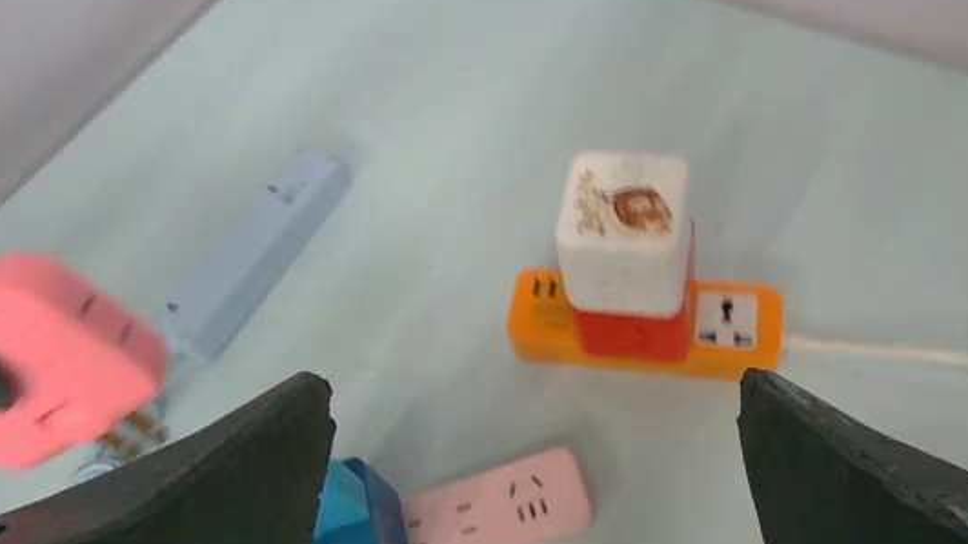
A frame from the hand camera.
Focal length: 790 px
(1) how far till the fingertips are even with the pink plug located at column 22, row 312
[A] 7 cm
[B] 4 cm
[C] 19 cm
[D] 11 cm
Solution: [B]
